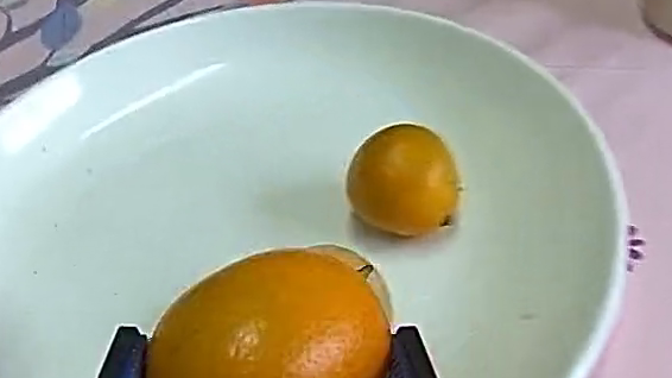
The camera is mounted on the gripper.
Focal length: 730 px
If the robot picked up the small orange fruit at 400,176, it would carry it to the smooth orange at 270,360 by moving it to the left in the frame.
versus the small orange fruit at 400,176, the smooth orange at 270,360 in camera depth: closer
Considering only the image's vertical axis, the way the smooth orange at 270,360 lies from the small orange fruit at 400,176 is down.
